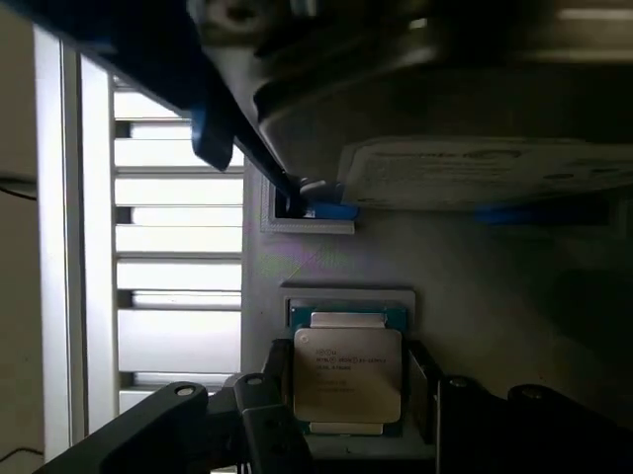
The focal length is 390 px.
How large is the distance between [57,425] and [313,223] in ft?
0.53

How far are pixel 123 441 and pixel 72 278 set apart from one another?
0.13m

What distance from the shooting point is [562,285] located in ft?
0.56

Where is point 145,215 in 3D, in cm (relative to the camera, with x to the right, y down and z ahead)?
(-8.0, -1.2, 18.2)

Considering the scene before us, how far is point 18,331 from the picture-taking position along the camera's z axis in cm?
104.2

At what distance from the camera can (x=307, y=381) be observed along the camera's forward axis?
14.6cm

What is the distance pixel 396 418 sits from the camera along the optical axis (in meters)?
0.14

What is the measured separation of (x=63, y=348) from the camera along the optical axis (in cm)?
18.3

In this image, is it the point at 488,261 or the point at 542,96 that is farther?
the point at 488,261

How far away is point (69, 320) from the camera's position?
0.18 metres

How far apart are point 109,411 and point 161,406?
120 millimetres

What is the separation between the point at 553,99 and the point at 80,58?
0.685ft

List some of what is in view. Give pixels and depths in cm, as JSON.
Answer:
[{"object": "cpu", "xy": [345, 370], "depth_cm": 14.5}, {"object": "silver hard drive", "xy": [445, 109], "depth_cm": 4.0}, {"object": "grey parts holder", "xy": [326, 263], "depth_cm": 17.1}]

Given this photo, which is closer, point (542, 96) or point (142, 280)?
point (542, 96)

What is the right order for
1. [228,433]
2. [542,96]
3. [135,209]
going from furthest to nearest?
[135,209] → [228,433] → [542,96]

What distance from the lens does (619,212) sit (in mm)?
130

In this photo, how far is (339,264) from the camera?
171mm

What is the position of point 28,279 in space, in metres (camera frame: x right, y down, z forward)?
(-0.771, 0.103, 1.031)
